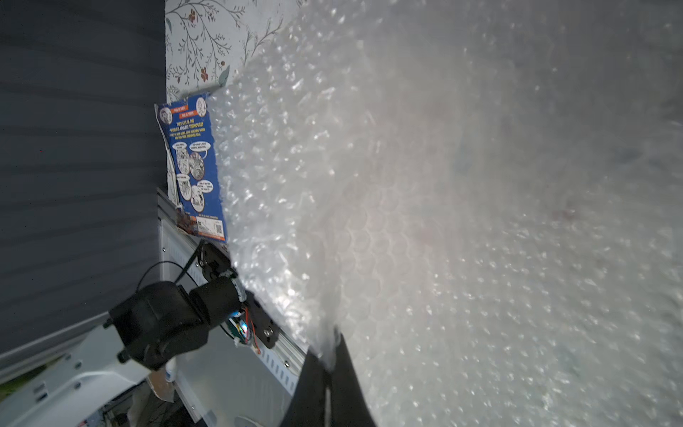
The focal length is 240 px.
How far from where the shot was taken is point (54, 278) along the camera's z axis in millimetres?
432

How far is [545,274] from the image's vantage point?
14.7 cm

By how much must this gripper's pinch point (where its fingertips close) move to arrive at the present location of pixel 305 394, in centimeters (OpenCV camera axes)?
(-0.7, -0.5, -3.2)

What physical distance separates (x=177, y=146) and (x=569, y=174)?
17.51 inches

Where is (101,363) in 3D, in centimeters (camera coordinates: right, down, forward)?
(-24.0, 15.0, 25.0)

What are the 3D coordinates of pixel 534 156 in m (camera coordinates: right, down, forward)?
(0.121, -0.030, 0.142)

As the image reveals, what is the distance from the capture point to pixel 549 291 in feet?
0.48

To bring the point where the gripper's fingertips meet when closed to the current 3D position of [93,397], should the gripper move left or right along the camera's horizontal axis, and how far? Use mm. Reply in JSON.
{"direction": "left", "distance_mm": 243}

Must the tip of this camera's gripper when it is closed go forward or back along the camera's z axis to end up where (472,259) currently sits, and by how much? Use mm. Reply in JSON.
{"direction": "forward", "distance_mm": 67}

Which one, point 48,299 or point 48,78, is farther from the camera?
point 48,299

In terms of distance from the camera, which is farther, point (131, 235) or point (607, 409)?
point (131, 235)

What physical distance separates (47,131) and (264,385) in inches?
19.44

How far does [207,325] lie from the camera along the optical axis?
0.32m

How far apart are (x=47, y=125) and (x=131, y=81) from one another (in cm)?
13.1

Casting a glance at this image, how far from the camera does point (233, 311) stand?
0.36 m

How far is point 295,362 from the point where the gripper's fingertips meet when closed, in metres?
0.28

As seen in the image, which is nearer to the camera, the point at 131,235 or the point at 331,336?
the point at 331,336

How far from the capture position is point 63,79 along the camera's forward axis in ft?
1.14

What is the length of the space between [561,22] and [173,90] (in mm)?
486

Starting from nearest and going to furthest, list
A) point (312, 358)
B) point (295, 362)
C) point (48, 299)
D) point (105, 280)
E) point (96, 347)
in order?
point (312, 358)
point (96, 347)
point (295, 362)
point (48, 299)
point (105, 280)

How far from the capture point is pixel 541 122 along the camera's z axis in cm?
13.8

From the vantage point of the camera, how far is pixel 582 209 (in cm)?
13.5

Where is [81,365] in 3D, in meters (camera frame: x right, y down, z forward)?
(-0.260, 0.152, 0.249)

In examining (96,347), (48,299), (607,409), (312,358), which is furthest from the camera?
(48,299)

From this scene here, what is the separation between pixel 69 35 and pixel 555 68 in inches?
21.70

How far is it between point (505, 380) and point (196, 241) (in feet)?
1.56

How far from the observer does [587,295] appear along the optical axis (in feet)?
0.46
